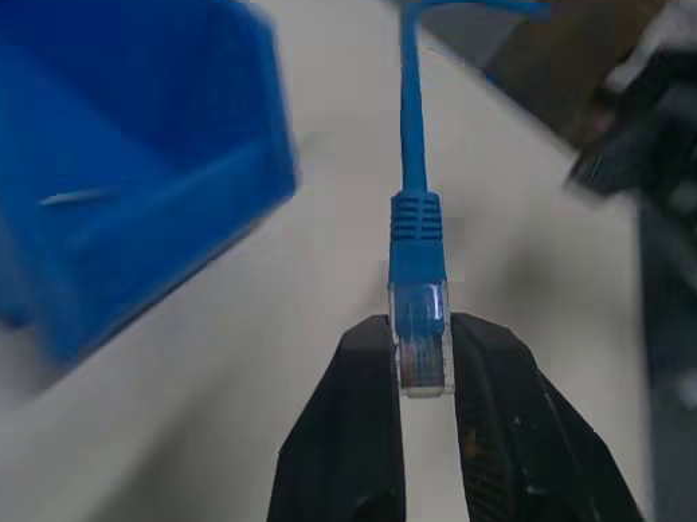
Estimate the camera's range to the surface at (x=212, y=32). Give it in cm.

20.7

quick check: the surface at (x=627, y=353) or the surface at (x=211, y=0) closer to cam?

surface at (x=211, y=0)

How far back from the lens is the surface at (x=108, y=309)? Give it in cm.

15.1

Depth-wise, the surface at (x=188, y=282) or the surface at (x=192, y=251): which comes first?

surface at (x=192, y=251)

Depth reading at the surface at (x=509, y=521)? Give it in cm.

5.9

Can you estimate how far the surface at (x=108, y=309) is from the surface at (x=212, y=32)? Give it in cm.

11.6

